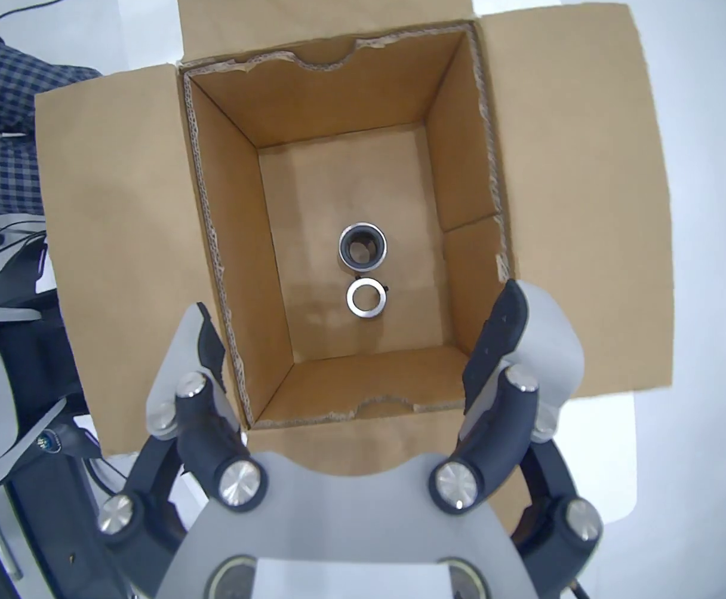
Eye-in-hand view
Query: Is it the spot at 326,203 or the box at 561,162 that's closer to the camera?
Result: the box at 561,162
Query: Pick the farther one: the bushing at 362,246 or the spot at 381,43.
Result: the bushing at 362,246
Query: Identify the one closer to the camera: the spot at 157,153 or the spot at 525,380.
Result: the spot at 525,380
